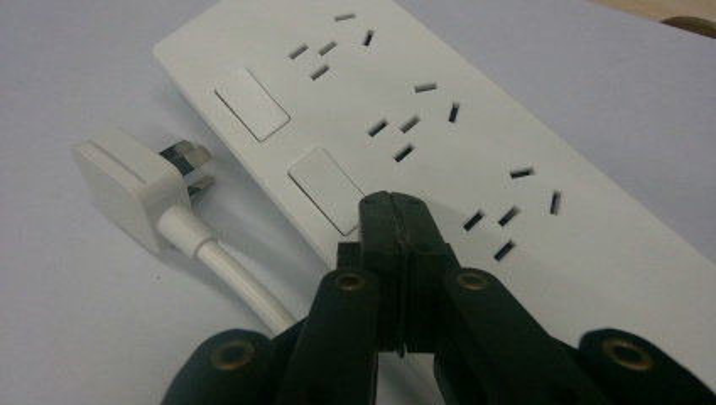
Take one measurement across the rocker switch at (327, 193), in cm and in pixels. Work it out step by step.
Physical span ≈ 1.4 cm
Edge pixels: (315, 205), (346, 177)
Apparent span = √((346 − 315)² + (205 − 177)²) = 42 px
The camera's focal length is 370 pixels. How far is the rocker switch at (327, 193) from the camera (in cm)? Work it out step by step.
Distance = focal length × physical span / apparent span = 370 × 1.4 / 42 = 12.3 cm
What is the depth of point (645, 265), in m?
0.106
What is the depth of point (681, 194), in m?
0.137
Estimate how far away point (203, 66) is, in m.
0.137
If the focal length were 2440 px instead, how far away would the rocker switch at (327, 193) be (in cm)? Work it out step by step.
Distance = focal length × physical span / apparent span = 2440 × 1.4 / 42 = 81.3 cm
